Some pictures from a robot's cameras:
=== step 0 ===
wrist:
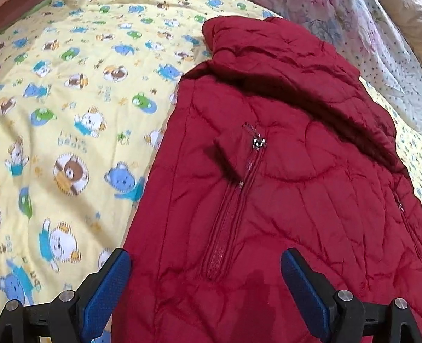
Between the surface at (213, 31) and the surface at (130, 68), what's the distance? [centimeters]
roughly 16.2 centimetres
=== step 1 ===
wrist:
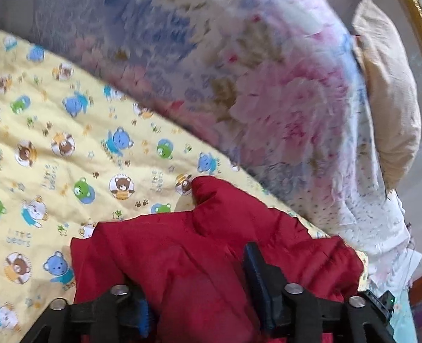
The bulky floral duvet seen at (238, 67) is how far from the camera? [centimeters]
That's 30.6 centimetres.
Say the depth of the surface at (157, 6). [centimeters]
That's 23.5 centimetres.
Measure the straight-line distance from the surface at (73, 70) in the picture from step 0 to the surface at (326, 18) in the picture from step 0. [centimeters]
Best guess: 68.5 centimetres.
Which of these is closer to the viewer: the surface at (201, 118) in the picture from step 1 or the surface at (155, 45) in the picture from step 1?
The surface at (155, 45) in the picture from step 1, it seems.
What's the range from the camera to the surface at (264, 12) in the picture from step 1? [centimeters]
I'd say 24.9 centimetres.
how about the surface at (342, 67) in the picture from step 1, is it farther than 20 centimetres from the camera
yes
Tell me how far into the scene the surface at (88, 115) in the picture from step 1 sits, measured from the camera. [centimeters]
The depth is 27.1 centimetres.
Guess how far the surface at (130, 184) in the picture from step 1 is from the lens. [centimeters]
Estimated at 29.1 centimetres.
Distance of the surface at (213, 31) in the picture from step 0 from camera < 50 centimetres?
yes
